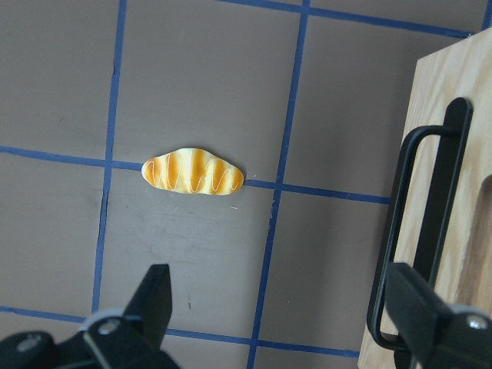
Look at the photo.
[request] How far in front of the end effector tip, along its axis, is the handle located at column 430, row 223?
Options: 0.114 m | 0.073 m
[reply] 0.114 m
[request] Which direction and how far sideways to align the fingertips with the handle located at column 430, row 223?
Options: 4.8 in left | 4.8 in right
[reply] 4.8 in right
